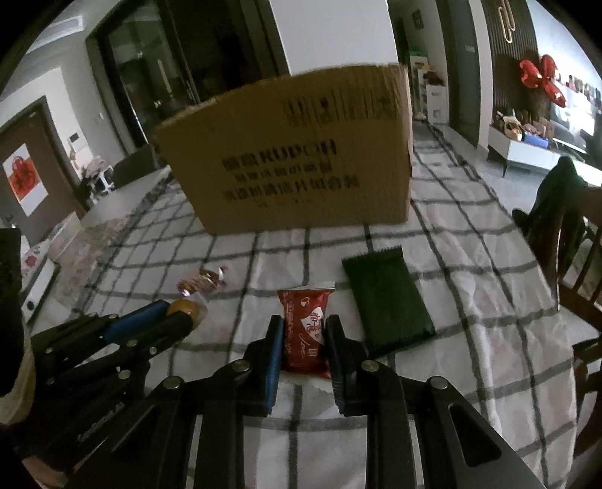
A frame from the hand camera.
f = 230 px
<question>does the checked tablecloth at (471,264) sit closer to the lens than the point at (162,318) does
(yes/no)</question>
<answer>No</answer>
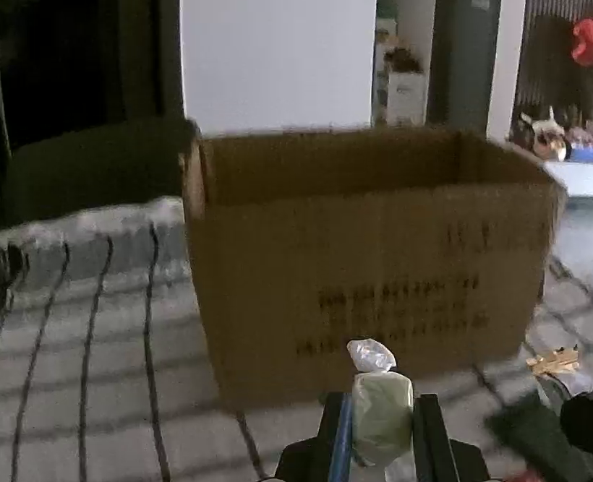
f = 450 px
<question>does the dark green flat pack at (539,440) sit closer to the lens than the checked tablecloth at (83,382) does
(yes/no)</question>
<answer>Yes</answer>
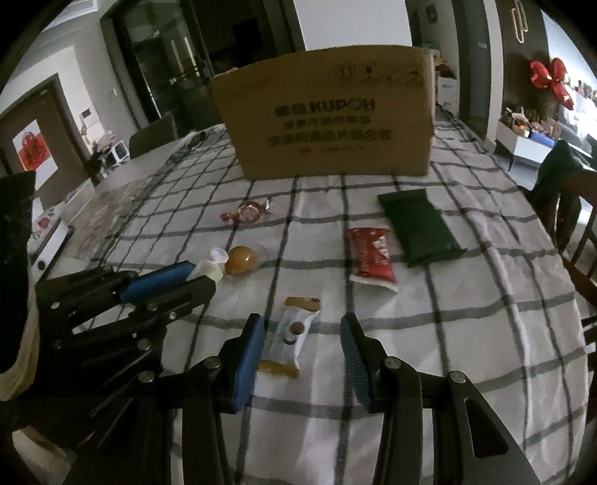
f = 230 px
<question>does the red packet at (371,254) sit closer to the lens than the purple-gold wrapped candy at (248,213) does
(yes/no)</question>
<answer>Yes</answer>
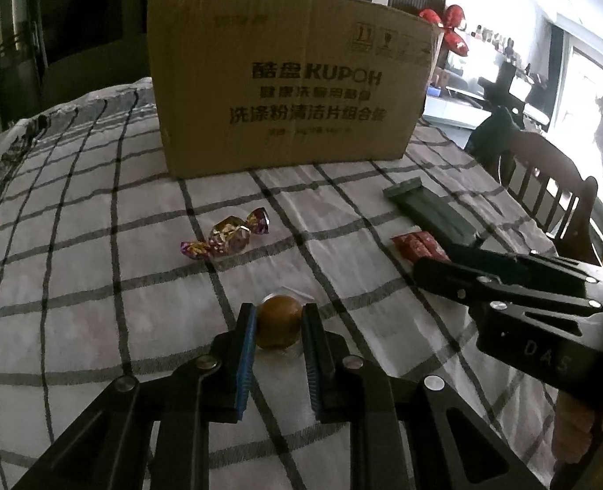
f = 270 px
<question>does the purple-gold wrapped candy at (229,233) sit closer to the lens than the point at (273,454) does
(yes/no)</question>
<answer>No</answer>
